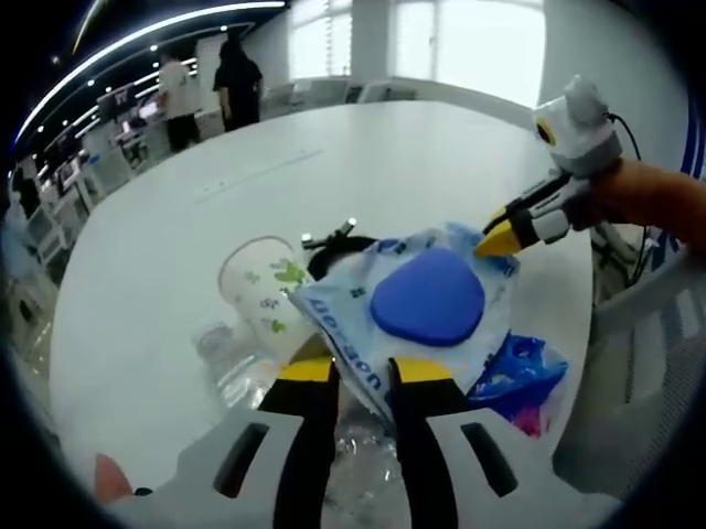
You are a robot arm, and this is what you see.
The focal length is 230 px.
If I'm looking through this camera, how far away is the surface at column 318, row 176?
It's about 37.9cm away.
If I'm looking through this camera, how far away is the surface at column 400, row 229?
It's about 27.6cm away.
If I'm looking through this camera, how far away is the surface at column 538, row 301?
It's about 19.6cm away.
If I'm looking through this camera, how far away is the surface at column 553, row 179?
It's about 16.5cm away.
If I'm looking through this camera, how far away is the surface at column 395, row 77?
It's about 210.9cm away.
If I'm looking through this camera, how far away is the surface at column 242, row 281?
It's about 13.6cm away.
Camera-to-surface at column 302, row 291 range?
12.5cm.
